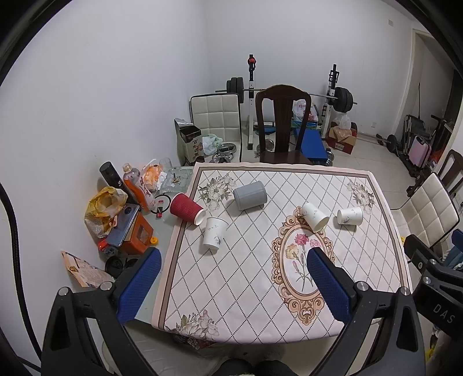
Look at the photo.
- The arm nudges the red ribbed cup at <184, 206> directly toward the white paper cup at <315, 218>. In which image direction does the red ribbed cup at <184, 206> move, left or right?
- right
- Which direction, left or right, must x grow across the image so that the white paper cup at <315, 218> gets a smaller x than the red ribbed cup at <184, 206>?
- left
